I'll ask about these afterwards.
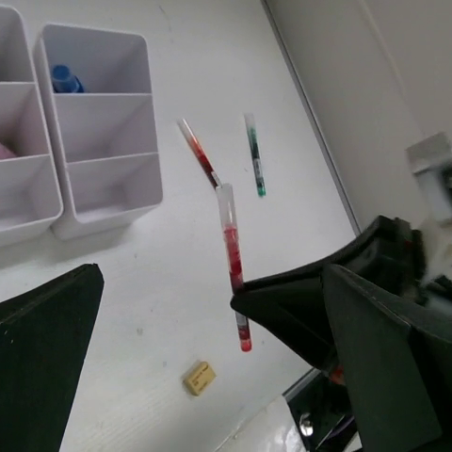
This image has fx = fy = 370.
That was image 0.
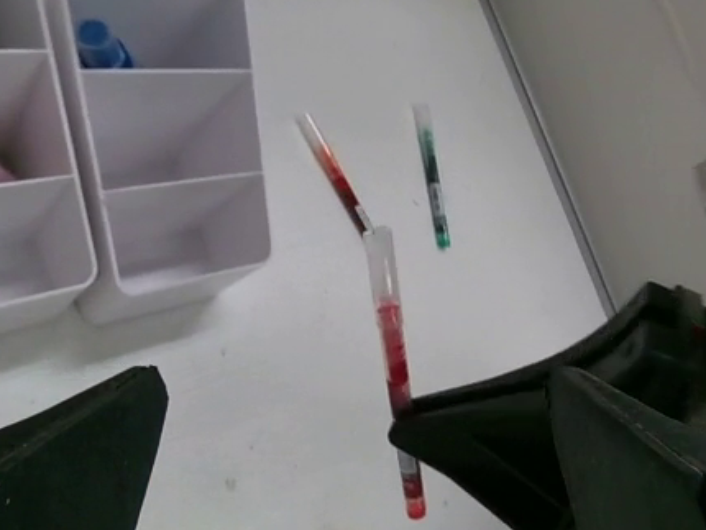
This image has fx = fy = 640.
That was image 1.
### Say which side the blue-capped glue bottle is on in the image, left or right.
Left

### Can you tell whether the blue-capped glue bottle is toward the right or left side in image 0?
Left

